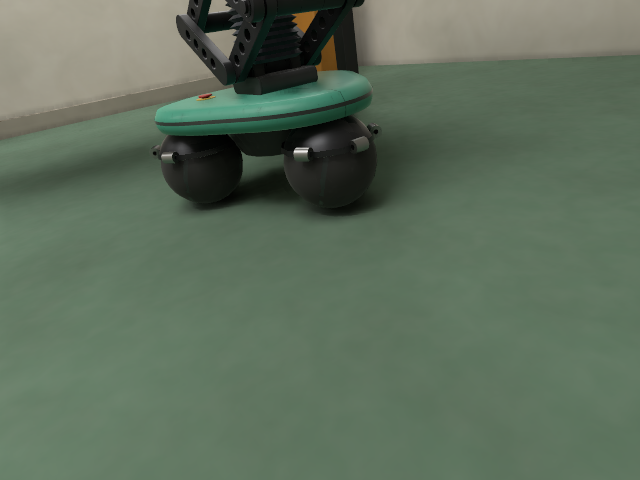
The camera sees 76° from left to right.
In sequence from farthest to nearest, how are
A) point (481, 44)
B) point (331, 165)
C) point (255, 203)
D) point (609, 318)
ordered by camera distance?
1. point (481, 44)
2. point (255, 203)
3. point (331, 165)
4. point (609, 318)

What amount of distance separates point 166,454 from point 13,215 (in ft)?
3.920

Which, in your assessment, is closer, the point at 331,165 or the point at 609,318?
the point at 609,318

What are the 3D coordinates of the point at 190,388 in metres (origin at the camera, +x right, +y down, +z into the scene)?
(-0.162, 0.186, 0.513)

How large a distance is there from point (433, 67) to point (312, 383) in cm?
292.6

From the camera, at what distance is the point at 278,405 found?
469 mm

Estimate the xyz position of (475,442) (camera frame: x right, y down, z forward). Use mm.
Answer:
(149, 195, 394)

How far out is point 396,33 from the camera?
333.3 cm

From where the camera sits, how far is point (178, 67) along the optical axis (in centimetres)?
360.0

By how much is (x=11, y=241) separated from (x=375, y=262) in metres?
0.975

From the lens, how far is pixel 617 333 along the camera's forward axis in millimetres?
488

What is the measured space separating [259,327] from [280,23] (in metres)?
0.672

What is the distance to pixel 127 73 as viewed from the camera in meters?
3.387

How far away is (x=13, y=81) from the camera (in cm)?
298.3

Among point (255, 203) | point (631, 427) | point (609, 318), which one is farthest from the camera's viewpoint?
point (255, 203)

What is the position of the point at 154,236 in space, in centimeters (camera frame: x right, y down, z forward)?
(-38.7, -0.8, 96.0)

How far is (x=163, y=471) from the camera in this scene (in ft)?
1.366

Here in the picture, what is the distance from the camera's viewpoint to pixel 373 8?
3.426 meters

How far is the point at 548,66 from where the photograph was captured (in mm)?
2231

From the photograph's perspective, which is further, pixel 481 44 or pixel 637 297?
pixel 481 44

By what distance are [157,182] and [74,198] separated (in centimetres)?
27.0

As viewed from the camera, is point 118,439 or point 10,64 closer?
point 118,439

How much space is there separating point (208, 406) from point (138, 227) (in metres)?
0.672
